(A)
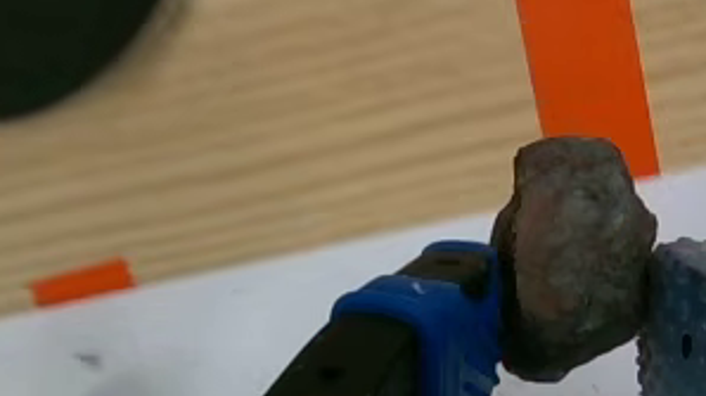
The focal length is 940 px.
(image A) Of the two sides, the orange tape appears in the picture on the right.
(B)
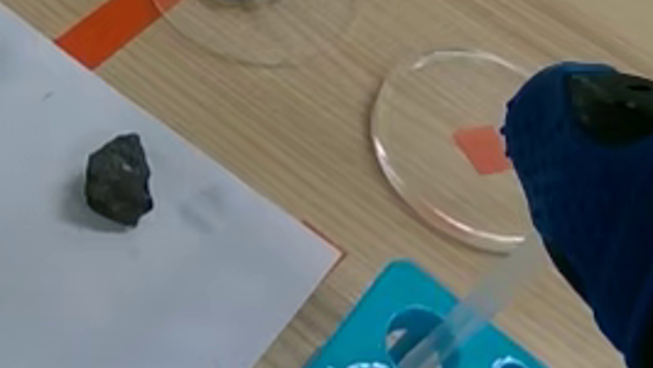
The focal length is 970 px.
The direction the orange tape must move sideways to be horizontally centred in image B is right.
